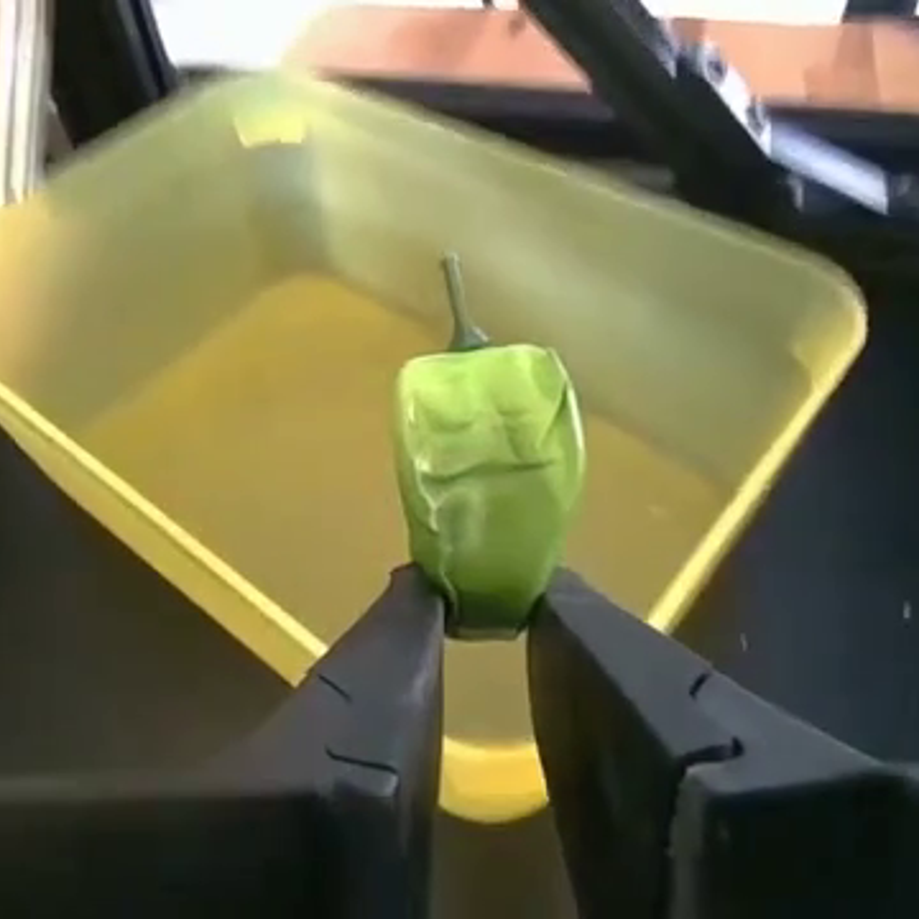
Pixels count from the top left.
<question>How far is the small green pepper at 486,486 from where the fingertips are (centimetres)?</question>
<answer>2.7 centimetres.</answer>
